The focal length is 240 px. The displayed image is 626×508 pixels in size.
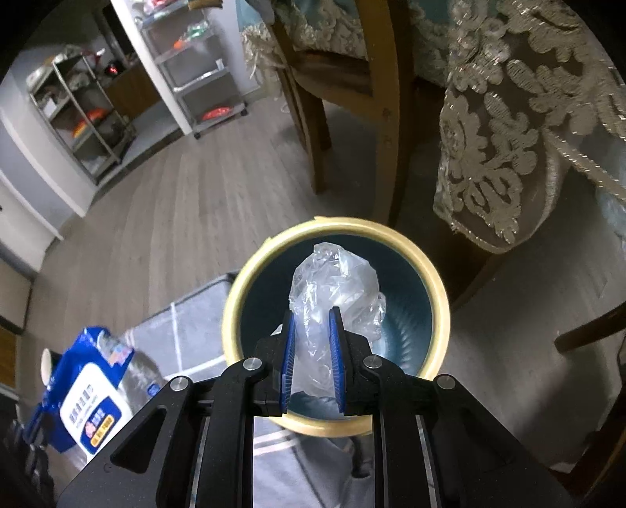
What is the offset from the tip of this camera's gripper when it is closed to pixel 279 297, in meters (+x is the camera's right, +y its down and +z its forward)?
(-0.054, 0.026, 0.238)

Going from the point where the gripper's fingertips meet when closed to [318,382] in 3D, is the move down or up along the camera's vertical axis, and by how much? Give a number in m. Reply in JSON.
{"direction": "down", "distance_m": 0.026}

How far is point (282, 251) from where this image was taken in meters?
0.32

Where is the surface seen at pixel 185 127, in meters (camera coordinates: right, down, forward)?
(-0.820, -0.833, 1.215)

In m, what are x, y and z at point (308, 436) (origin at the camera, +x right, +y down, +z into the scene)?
(-0.006, 0.222, 0.238)

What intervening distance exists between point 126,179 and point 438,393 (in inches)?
73.56

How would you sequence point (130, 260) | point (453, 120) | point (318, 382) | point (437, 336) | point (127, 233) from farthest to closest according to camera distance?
point (127, 233) > point (130, 260) > point (437, 336) > point (453, 120) > point (318, 382)

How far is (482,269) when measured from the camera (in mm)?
214

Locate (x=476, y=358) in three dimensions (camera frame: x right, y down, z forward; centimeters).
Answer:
(35.1, 21.7, 39.9)

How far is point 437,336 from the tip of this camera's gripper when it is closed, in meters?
0.16

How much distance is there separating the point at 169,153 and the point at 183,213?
2.257 ft

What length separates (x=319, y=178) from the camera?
26.20 inches

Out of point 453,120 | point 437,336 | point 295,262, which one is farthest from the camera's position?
point 295,262

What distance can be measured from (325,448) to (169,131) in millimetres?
2026

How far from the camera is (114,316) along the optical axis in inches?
26.07

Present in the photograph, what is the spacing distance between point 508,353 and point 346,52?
669 mm

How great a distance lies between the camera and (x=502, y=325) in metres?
0.41

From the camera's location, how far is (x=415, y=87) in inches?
8.01

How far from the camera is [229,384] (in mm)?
65

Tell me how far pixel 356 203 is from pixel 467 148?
531 millimetres

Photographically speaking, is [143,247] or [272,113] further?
[272,113]

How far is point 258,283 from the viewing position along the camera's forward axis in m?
0.32

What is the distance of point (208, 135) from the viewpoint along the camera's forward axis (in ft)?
3.74

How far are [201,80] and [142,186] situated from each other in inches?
26.36

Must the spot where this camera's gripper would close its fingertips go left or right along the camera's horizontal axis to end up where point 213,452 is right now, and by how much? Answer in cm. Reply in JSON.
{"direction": "left", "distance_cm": 2.5}

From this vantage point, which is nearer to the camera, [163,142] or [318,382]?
[318,382]

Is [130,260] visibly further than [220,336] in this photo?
Yes
